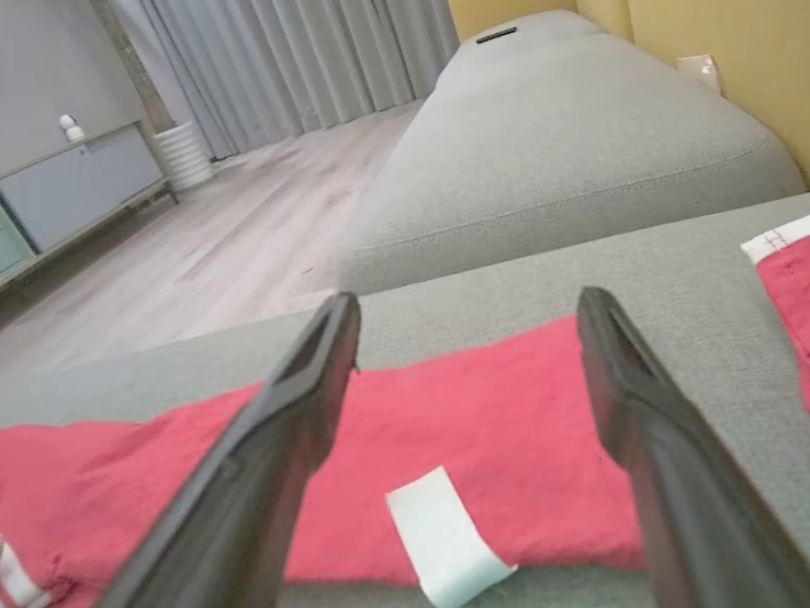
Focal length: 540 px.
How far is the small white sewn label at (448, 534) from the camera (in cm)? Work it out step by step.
Physical size: about 2.6 cm
Endpoints: (410, 559), (471, 520)
Apparent size = sqrt((471 - 410)^2 + (559 - 520)^2) = 72 px
Depth = focal length * physical size / apparent size = 540 * 2.6 / 72 = 19.5 cm
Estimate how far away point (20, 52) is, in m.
2.645
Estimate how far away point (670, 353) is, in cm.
25.9
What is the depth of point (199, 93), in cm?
384.8
